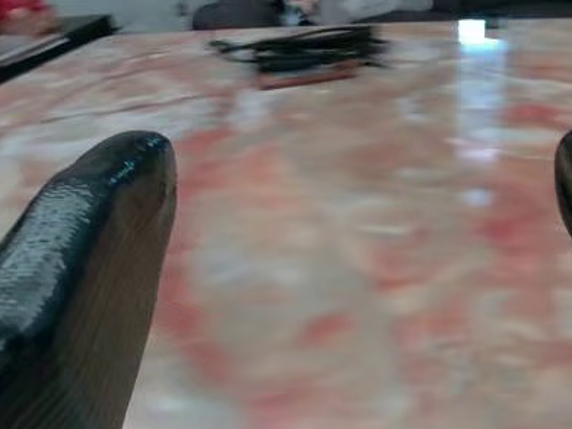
(1) Quick one: the spot at pixel (260,356) or the spot at pixel (266,226), which is farther out from the camera?
Solution: the spot at pixel (266,226)
(2) In this picture, how far from the camera is the spot at pixel (165,153)? I need it in cm.
Solution: 9.5 centimetres
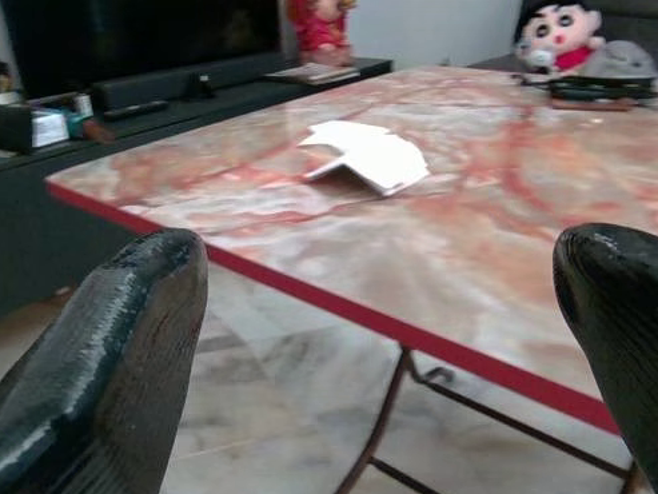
(3) Quick one: the spot at pixel (498,215) or the spot at pixel (419,301), which is farther out from the camera?
Solution: the spot at pixel (498,215)
(4) In this picture, how far from the camera is the spot at pixel (435,204)? I need it in cm.
Solution: 48.4 centimetres
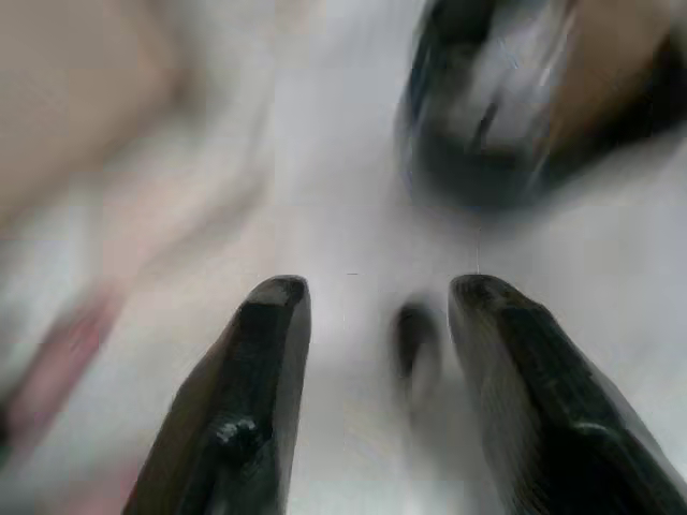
(5) Quick one: the spot at pixel (473,305) or the spot at pixel (113,237), which is farther out from the camera?
Solution: the spot at pixel (113,237)
(6) In this picture, how far from the camera is the spot at pixel (120,196)? I need it in cm.
Solution: 76.7 centimetres
